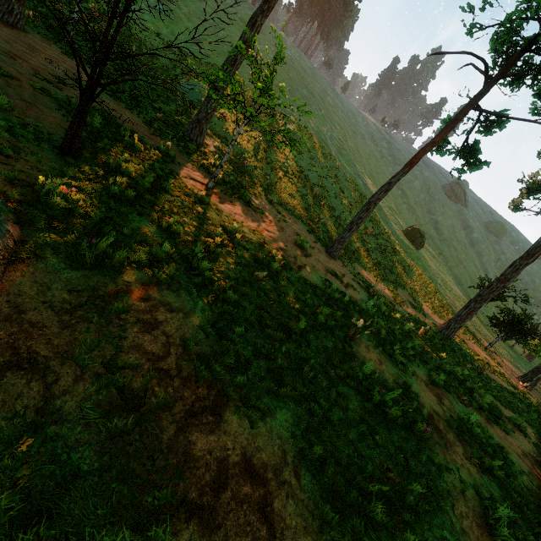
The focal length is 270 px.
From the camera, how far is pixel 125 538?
2305 millimetres

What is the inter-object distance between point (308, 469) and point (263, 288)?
382 cm

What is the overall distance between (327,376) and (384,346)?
3685 millimetres

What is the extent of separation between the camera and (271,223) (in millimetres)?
12305

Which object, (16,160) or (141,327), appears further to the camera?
(16,160)

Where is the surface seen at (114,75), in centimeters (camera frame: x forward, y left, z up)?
(1472, 849, 1060)

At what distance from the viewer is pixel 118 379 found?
10.0 ft

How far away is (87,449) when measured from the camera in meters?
2.58

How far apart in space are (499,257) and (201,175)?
93349 millimetres

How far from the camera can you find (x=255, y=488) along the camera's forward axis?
3213 millimetres

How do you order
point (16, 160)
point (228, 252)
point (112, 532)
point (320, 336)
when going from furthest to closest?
point (228, 252) > point (320, 336) > point (16, 160) > point (112, 532)

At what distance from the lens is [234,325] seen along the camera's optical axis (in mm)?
5047

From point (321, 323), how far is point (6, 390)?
5.89 meters

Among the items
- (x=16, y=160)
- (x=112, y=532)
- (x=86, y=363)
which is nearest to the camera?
(x=112, y=532)

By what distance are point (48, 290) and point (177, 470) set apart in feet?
8.61

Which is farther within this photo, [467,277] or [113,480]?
[467,277]

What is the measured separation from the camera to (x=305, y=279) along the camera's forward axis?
8945 mm

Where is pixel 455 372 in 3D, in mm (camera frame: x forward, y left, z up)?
(10133, -6919, -3816)

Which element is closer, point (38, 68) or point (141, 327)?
point (141, 327)

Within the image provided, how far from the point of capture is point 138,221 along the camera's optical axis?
566 centimetres

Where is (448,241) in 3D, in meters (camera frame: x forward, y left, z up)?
(65.56, -43.13, 7.07)

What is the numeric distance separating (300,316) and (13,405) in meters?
5.16

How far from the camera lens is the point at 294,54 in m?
61.8
